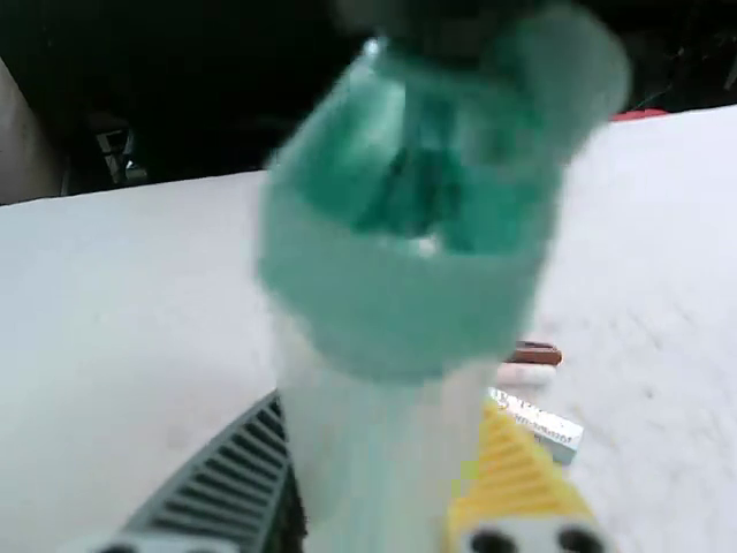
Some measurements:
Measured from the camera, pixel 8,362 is 12.4 in away.
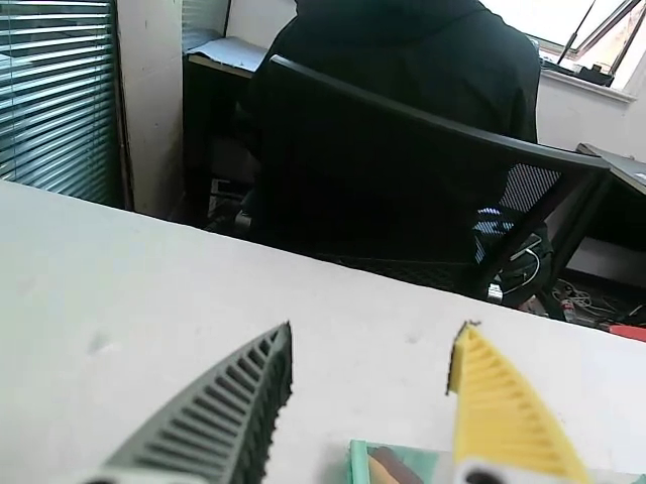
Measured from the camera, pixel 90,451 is 10.9 in away.
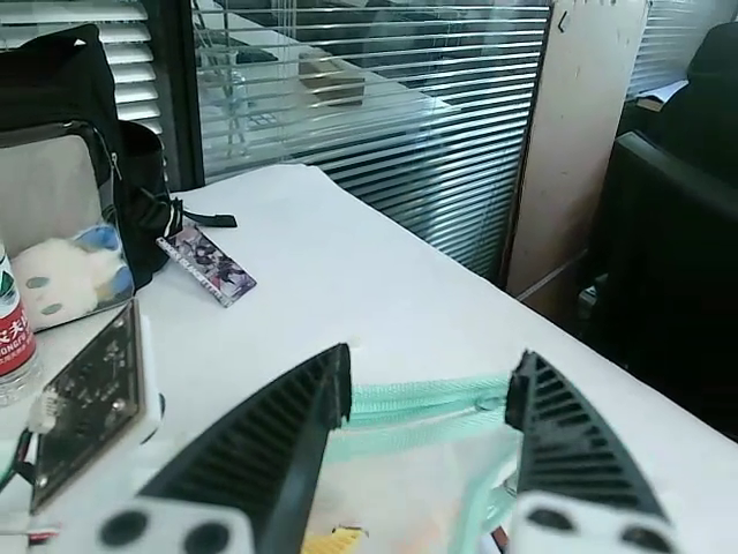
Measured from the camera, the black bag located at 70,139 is 16.2 in away.
